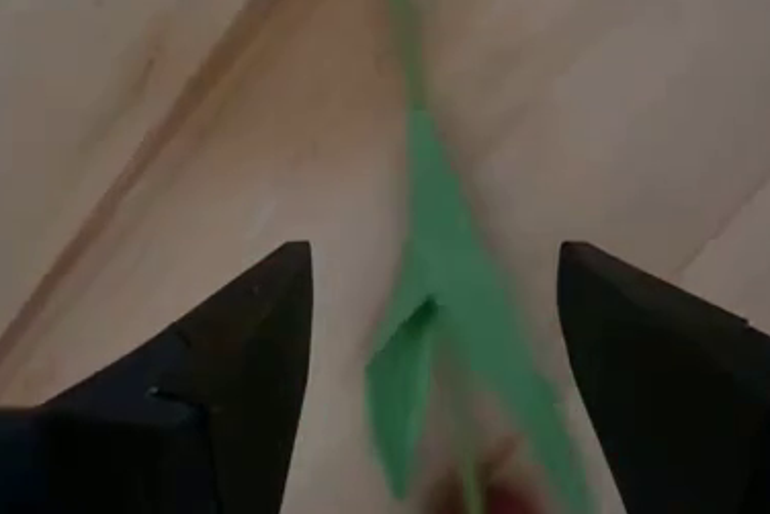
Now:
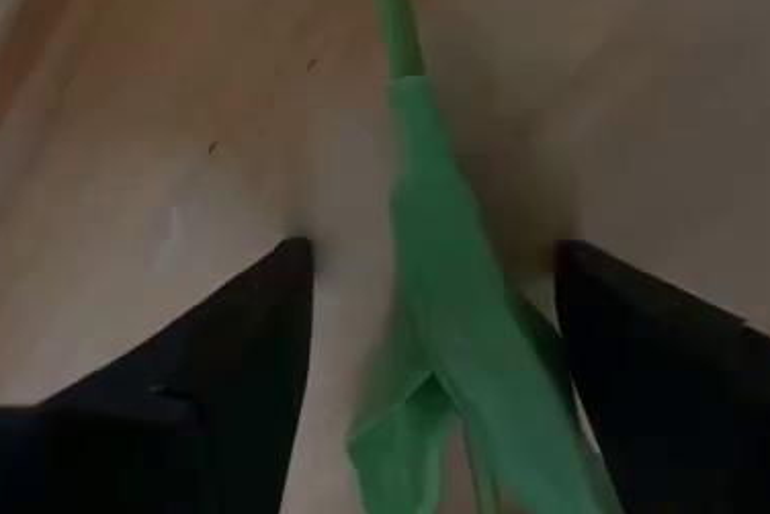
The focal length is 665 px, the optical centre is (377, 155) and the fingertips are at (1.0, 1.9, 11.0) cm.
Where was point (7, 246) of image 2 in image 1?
[153, 222]
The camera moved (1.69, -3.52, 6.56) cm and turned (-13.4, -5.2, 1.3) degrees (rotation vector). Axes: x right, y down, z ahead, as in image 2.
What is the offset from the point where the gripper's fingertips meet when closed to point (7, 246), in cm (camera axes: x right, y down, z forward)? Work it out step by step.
Same point in image 1: (153, 222)
Lens distortion: small
Without the rotation = (153, 222) rotated by (13.4, 5.2, -1.3) degrees = (218, 70)
Shift in x = 218 − 7 = 211 px
Pixels from centre = 218 − 377 = -159 px
Depth = (focal length × move right − pixels from centre × move ahead) ÷ shift = (665 × 1.69 − (-159) × 6.56) ÷ 211 = (1123.85 − (-1043.04)) ÷ 211 = 2166.89 ÷ 211 = 10.3 cm
Right of the camera = (x − centre x) × depth ÷ focal length = (7 − 377) × 10.3 ÷ 665 = -5.7 cm
Down from the camera = (y − centre y) × depth ÷ focal length = (246 − 155) × 10.3 ÷ 665 = 1.4 cm
From the fingertips = (right, down, depth) − fingertips = (-5.7, 1.4, 10.3) − (1.0, 1.9, 11.0) = (-6.7, -0.5, -0.7) cm
If I closed now, would that point be between the fingertips? no
